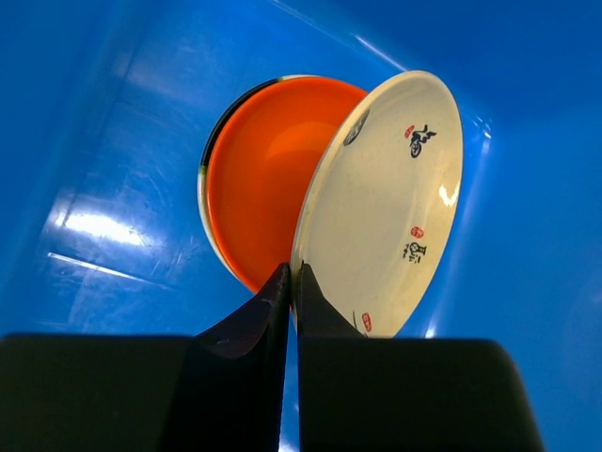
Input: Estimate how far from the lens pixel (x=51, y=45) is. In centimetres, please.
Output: About 16.0 cm from the camera.
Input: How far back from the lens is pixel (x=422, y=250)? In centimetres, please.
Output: Pixel (x=422, y=250) sits about 22.0 cm away.
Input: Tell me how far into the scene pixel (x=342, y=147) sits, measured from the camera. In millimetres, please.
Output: 144 mm, roughly.
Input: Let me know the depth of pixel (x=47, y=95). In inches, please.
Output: Roughly 6.7 in.
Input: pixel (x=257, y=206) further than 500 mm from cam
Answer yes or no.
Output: No.
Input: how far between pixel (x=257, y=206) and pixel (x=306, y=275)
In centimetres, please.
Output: Looks like 10.6 cm.
